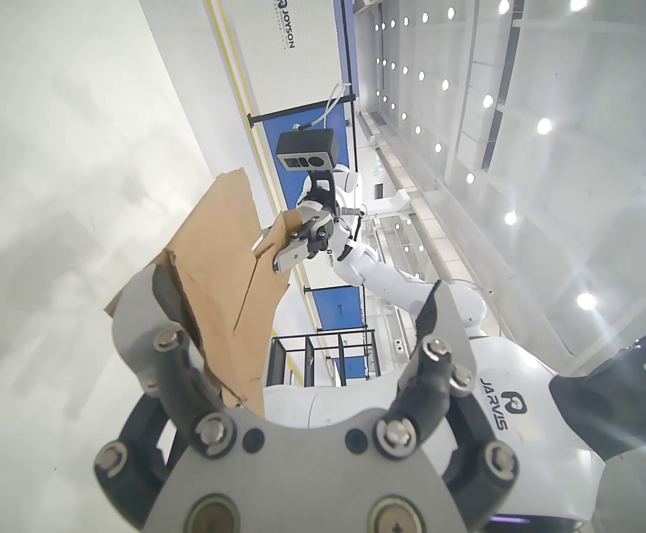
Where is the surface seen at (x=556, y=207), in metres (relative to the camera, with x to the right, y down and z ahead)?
(3.429, -0.878, 3.107)

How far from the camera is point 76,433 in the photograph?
23.1 cm

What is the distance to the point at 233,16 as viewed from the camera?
210.1 cm

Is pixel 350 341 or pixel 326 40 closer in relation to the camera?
pixel 326 40

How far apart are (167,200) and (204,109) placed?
1868 millimetres

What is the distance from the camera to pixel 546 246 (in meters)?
3.375

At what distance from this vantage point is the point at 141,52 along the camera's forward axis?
14.70 inches

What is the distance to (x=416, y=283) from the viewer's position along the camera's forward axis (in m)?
0.564

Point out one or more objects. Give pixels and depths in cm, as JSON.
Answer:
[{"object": "carton", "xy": [222, 243], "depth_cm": 15.9}]

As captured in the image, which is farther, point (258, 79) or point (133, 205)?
point (258, 79)

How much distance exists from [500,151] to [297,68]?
3.605m

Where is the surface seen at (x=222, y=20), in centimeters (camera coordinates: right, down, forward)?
(-81.1, -236.3, 210.9)

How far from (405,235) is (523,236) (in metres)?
2.690

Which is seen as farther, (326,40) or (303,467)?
(326,40)

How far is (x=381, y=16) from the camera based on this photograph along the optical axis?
500.1 cm

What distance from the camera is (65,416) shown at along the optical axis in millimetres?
223

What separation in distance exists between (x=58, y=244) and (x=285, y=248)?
0.242 meters

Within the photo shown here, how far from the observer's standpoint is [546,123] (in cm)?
297.6
